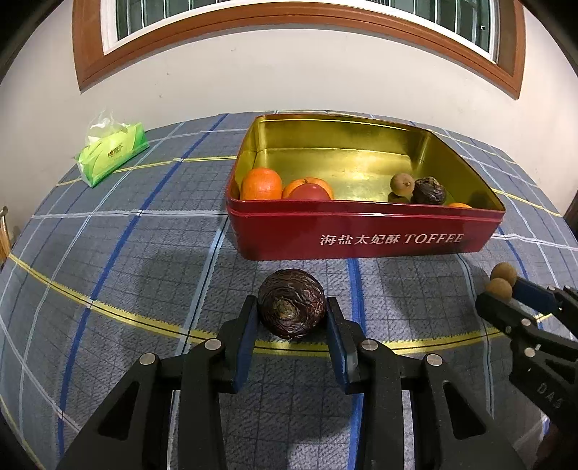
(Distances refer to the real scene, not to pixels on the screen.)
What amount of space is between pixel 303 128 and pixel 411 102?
48.2 centimetres

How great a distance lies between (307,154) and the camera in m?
0.264

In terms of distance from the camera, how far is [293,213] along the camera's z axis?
0.420 ft

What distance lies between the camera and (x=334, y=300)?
0.372ft

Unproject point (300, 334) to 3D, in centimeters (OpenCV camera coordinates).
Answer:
(0.5, 4.5, 10.6)

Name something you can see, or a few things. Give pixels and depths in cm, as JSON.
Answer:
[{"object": "red apple", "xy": [310, 191], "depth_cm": 13.5}, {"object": "longan", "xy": [401, 183], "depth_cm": 19.3}, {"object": "red TOFFEE tin", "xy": [361, 235], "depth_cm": 14.1}, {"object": "green tissue pack", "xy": [111, 154], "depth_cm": 26.0}, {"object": "dark wrinkled passion fruit", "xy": [292, 307], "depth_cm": 10.5}, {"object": "checked tablecloth", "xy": [126, 253], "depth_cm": 16.5}]

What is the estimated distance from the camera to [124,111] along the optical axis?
1.514ft

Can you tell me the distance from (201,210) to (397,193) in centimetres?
19.5

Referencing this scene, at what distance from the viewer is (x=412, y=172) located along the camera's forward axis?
24.7cm

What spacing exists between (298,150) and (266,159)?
0.044m

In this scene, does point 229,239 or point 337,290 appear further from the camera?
point 229,239

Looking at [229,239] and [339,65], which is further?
[339,65]

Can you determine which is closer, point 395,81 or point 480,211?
point 480,211

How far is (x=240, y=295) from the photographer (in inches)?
5.57

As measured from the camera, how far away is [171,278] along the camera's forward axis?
149 millimetres

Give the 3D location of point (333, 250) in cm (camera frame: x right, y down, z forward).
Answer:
(3.0, 0.4, 15.3)

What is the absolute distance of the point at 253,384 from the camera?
103mm

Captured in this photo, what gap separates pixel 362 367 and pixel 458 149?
0.494m
